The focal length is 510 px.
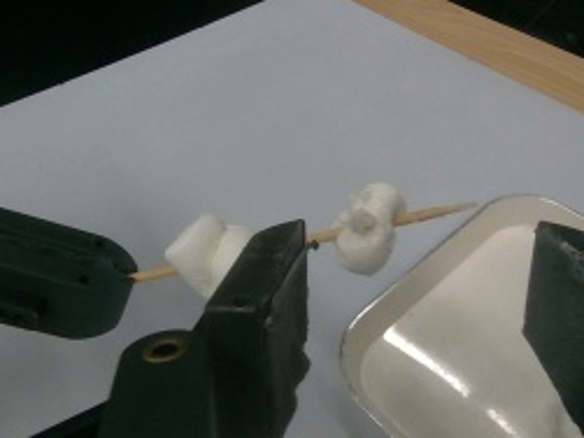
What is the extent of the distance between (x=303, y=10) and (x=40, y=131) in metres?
0.243

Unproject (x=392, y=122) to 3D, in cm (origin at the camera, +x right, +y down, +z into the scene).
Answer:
(7.0, -6.6, 34.4)

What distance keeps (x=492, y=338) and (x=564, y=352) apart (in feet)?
0.504

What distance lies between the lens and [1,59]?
1.940ft

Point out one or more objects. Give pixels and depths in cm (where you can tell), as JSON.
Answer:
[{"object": "skewer", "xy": [436, 210]}, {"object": "tray", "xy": [459, 364], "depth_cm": 21.7}]

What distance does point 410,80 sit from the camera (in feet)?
1.235

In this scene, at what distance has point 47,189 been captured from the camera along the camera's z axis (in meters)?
0.341

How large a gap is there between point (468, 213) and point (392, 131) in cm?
8.8

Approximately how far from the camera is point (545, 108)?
1.095 feet

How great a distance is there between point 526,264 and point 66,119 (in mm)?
330

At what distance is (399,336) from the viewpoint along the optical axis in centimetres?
23.2

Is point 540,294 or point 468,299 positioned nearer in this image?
point 540,294

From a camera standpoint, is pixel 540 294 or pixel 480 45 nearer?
pixel 540 294

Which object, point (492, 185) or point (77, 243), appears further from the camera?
point (492, 185)

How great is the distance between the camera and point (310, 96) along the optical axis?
37.6 centimetres

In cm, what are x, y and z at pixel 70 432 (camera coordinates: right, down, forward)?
(-2.6, 2.6, 6.5)

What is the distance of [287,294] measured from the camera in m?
0.081

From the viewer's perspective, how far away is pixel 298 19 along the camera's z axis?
45.9 cm
